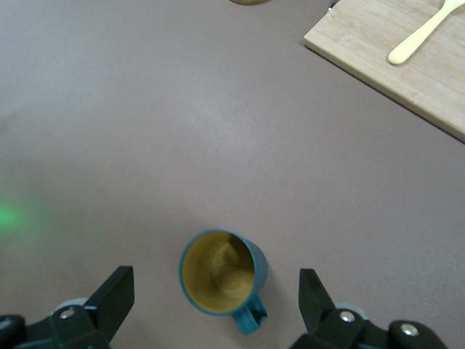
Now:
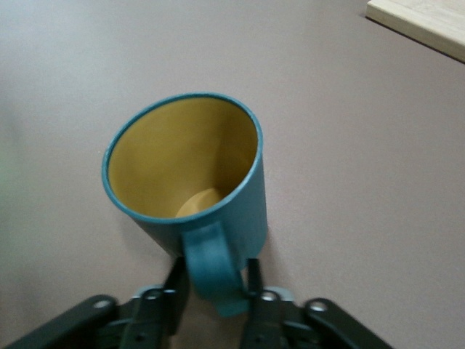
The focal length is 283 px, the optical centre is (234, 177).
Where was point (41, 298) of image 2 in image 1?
[155, 319]
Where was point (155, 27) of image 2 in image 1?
[135, 83]
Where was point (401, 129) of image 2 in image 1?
[337, 163]
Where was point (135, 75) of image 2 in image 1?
[140, 143]
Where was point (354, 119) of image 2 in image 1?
[307, 160]
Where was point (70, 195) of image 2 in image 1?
[140, 255]
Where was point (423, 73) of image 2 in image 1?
[350, 106]
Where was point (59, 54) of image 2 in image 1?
[67, 128]
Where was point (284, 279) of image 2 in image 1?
[281, 281]
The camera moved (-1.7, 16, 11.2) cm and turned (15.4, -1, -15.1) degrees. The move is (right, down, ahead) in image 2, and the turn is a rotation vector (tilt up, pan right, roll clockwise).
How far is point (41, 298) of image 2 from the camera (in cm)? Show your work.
Same point in image 1: (155, 319)
Lens distortion: small
With the camera's turn undone = (155, 319) rotated by (-15.4, 1, 15.1) degrees = (95, 397)
Shift in y = 397 − 298 = 99 px
Pixels from centre = 397 − 177 = 220 px
Depth = (focal length × move down − pixels from centre × move ahead) / shift = (283 × 16 − 220 × 11.2) / 99 = (4528 − 2464) / 99 = 2064 / 99 = 20.8 cm
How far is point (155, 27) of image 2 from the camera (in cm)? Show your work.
Same point in image 1: (135, 83)
Lens distortion: small
With the camera's turn undone = (135, 83) rotated by (-15.4, 1, 15.1) degrees = (163, 142)
Shift in y = 142 − 27 = 115 px
Pixels from centre = 142 − 177 = -35 px
Depth = (focal length × move down − pixels from centre × move ahead) / shift = (283 × 16 − (-35) × 11.2) / 115 = (4528 − (-392)) / 115 = 4920 / 115 = 42.8 cm
